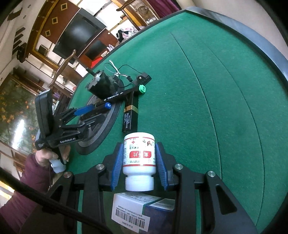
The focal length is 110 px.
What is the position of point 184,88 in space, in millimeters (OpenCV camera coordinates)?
(66, -45, 146)

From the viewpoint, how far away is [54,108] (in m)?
1.609

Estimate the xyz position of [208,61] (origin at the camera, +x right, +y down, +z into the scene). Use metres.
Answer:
(0.112, -0.092, 0.134)

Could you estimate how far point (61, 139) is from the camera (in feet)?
0.554

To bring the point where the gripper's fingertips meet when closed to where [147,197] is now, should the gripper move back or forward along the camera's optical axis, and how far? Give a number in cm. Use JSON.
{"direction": "back", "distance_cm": 2.9}

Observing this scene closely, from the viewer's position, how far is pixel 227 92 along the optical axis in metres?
0.102

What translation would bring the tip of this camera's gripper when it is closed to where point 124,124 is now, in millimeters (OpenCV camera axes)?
(-23, -28, 37)

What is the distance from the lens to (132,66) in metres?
0.279

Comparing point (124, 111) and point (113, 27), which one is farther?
point (113, 27)

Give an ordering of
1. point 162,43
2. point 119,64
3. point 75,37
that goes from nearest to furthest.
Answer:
point 162,43, point 119,64, point 75,37

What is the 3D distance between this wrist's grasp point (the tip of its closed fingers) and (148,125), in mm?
43

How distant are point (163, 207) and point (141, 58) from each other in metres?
0.311

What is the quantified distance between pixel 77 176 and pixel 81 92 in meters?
0.562

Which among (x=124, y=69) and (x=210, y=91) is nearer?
(x=210, y=91)

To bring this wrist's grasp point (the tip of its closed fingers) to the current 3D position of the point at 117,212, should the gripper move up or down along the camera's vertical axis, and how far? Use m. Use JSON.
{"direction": "down", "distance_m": 0.061}

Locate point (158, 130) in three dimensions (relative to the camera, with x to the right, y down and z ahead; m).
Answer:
(0.026, 0.015, 0.147)

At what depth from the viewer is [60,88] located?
32.49 inches

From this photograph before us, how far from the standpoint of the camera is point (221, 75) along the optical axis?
113 mm

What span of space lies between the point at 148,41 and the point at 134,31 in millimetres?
1475

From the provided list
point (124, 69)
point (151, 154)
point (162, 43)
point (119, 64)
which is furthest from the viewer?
point (119, 64)

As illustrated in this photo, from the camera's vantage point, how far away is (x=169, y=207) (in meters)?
0.067

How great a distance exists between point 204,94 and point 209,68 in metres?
0.049

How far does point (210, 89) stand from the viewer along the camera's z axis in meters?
0.120

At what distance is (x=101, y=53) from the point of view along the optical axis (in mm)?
1968

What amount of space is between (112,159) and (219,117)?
117 mm

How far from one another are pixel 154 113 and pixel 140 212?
130 mm

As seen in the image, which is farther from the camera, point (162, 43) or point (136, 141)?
point (162, 43)
